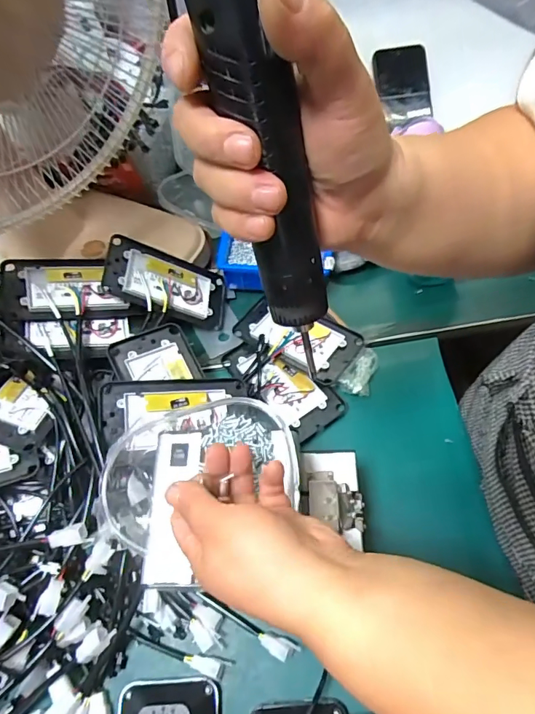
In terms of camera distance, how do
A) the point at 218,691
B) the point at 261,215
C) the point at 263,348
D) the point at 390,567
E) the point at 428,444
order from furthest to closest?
the point at 263,348 > the point at 428,444 > the point at 218,691 > the point at 390,567 > the point at 261,215

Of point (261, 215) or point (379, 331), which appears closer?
point (261, 215)

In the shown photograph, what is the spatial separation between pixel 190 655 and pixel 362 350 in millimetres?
384

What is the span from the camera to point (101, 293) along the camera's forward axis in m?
0.553

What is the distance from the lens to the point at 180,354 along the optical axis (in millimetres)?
528

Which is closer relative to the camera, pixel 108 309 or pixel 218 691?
pixel 218 691

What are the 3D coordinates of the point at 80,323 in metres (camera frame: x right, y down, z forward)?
(-0.216, -0.037, 0.532)

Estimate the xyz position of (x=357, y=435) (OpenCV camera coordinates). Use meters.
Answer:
(0.106, 0.092, 0.519)

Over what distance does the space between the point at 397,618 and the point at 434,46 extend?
0.790 metres

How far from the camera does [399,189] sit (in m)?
0.237

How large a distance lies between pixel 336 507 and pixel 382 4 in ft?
2.356

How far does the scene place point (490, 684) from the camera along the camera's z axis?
0.606 ft

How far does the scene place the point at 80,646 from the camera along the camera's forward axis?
41.2 cm

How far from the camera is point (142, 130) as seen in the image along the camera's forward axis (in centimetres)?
63.9

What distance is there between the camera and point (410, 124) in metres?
0.617

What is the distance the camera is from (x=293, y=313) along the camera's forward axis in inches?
9.59

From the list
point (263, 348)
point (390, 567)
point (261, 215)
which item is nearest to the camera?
point (261, 215)

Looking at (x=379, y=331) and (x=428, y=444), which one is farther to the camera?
(x=379, y=331)

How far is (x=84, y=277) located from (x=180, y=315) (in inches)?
4.85

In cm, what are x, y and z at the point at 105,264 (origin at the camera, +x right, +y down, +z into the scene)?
(-19.9, -11.2, 57.2)

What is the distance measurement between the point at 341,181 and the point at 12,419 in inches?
17.38

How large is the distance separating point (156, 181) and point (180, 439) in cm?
47.2

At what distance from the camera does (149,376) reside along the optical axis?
0.509m
